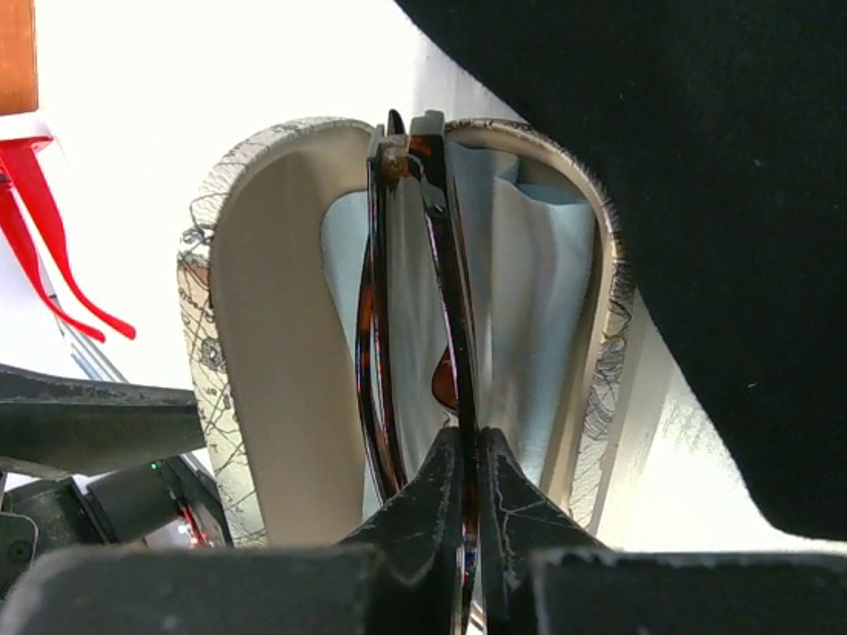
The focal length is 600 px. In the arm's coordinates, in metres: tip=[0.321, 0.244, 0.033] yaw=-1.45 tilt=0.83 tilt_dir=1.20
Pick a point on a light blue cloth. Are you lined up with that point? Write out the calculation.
Light blue cloth: at (528, 231)
Spot straight below the gripper: (497, 423)
Error right in the image ≈ 0.001 m
Error up in the image ≈ 0.049 m
Image right, in the arm's axes = (cos(yaw), sin(yaw)) = (cos(-1.45), sin(-1.45)) = (0.121, -0.993)
Image up, in the arm's axes = (-sin(yaw), cos(yaw)) = (0.993, 0.121)
Move = error right · image right + error up · image up = 0.001 · (0.121, -0.993) + 0.049 · (0.993, 0.121) = (0.049, 0.005) m
Goal = tip + move = (0.321, 0.244) + (0.049, 0.005) = (0.370, 0.249) m
Length of the move = √(0.049² + 0.005²) = 0.049 m
Lined up (within 0.02 m)? 0.049 ≥ 0.02, so no
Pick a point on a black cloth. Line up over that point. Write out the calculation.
Black cloth: at (780, 146)
Spot straight below the gripper: (497, 423)
Error right in the image ≈ 0.055 m
Error up in the image ≈ 0.076 m
Image right, in the arm's axes = (cos(yaw), sin(yaw)) = (cos(-1.45), sin(-1.45)) = (0.121, -0.993)
Image up, in the arm's axes = (-sin(yaw), cos(yaw)) = (0.993, 0.121)
Move = error right · image right + error up · image up = 0.055 · (0.121, -0.993) + 0.076 · (0.993, 0.121) = (0.082, -0.045) m
Goal = tip + move = (0.321, 0.244) + (0.082, -0.045) = (0.403, 0.199) m
Length of the move = √(0.082² + (-0.045)²) = 0.094 m
Lined up to begin with (within 0.02 m)? 0.094 ≥ 0.02, so no
